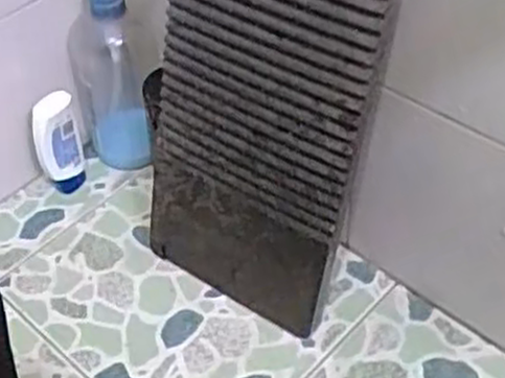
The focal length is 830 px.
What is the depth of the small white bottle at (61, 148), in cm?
89.1
